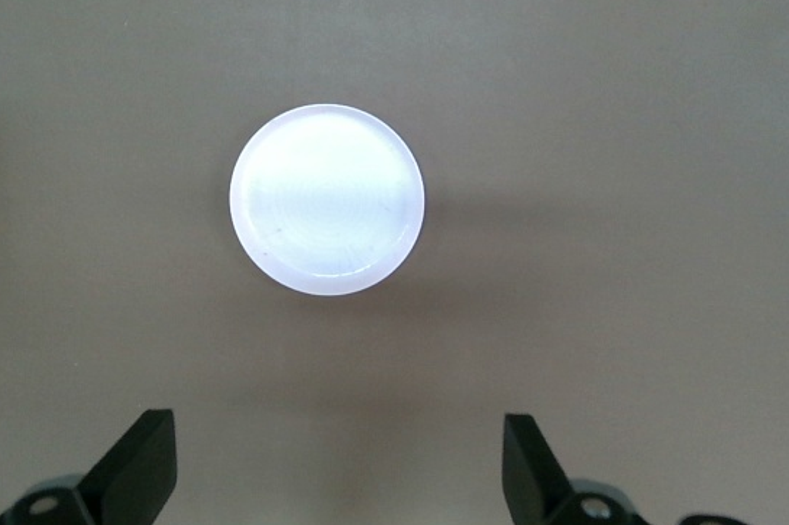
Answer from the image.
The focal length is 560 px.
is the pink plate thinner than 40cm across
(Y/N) Y
